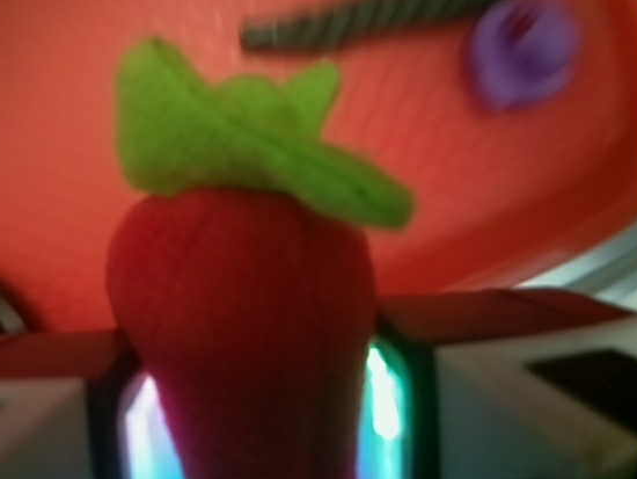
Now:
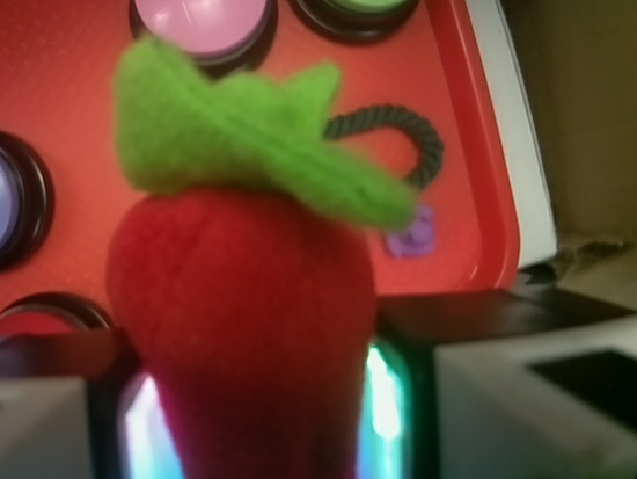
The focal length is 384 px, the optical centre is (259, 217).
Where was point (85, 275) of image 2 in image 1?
out of view
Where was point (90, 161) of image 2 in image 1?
out of view
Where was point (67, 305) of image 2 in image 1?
out of view
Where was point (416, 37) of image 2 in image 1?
out of view
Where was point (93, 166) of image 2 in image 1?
out of view
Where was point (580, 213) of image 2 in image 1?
out of view
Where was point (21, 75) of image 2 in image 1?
out of view
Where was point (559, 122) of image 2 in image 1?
out of view
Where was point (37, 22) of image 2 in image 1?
out of view
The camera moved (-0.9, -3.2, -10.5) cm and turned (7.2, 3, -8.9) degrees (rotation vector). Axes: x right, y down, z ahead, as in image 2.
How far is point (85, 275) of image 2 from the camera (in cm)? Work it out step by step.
Match in image 1: out of view, so can't triangulate
Depth: about 23.0 cm
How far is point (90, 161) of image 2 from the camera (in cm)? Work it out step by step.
Match in image 1: out of view, so can't triangulate
Depth: about 22.8 cm
